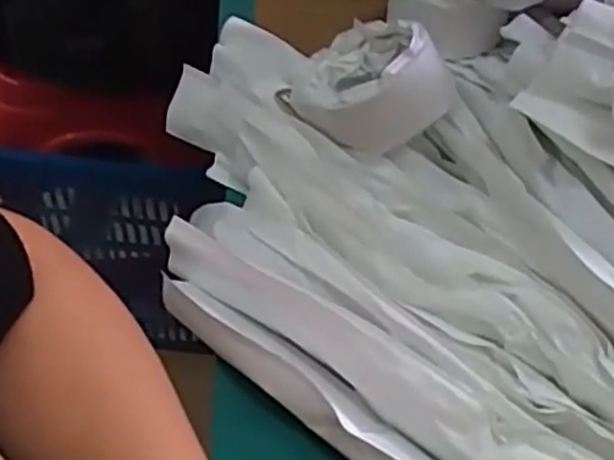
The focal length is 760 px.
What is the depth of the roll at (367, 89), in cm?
52.5
